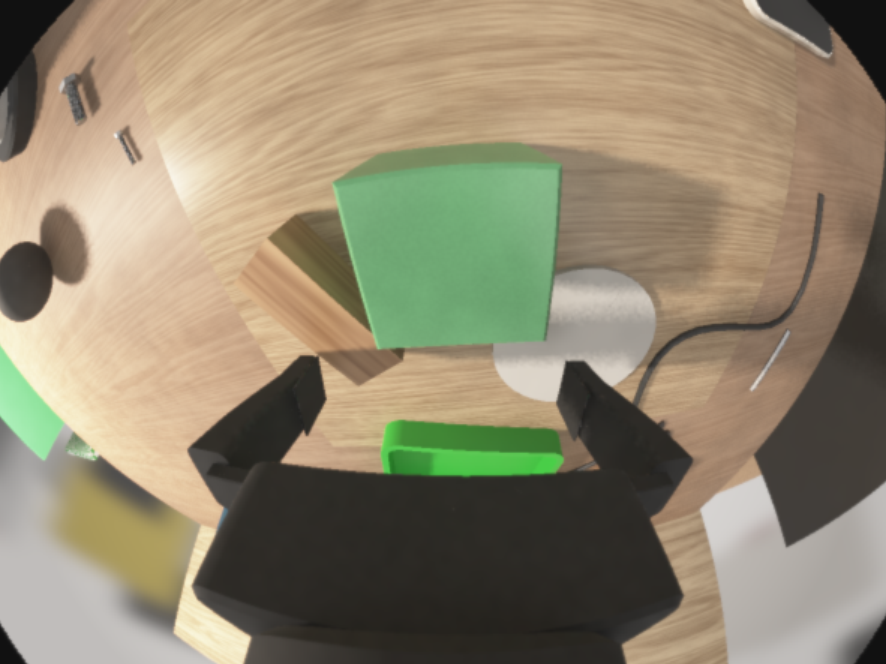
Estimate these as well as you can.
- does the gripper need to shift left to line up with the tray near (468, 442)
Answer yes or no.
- No.
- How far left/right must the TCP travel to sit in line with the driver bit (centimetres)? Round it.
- Right 26 centimetres.
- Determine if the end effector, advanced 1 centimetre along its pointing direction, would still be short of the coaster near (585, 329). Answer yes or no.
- Yes.
